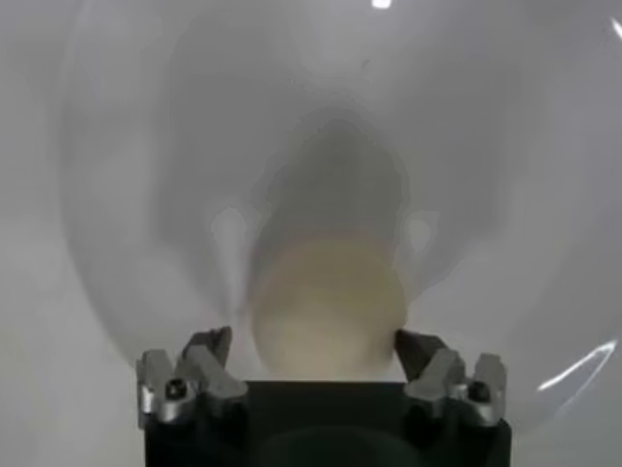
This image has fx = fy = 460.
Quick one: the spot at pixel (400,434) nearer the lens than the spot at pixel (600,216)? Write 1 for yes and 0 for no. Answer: 1
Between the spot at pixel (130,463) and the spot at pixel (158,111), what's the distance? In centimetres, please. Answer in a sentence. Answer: The Euclidean distance from the spot at pixel (130,463) to the spot at pixel (158,111) measures 18.9 cm.
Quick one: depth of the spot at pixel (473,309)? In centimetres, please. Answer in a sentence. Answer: Looking through the camera, the spot at pixel (473,309) is about 25.7 cm away.
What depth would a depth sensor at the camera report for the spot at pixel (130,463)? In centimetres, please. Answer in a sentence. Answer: The spot at pixel (130,463) has a depth from the camera of 24.5 cm.
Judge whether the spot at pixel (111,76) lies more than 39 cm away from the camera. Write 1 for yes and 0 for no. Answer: 0
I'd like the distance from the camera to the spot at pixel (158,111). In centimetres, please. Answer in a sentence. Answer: The range from the camera to the spot at pixel (158,111) is 22.2 cm.
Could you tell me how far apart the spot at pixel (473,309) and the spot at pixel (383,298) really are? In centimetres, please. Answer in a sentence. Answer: The distance separating the spot at pixel (473,309) and the spot at pixel (383,298) is roughly 5.4 cm.
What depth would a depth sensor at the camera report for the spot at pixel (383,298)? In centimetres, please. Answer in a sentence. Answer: In this image, the depth of the spot at pixel (383,298) is roughly 24.2 cm.
